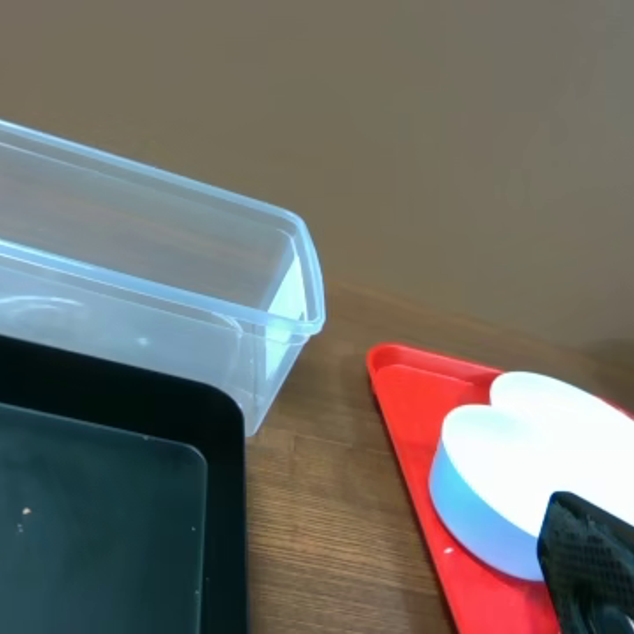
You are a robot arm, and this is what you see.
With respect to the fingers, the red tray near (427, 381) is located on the right.
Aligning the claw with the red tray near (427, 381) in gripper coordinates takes 13.8 cm right and 19.7 cm down.
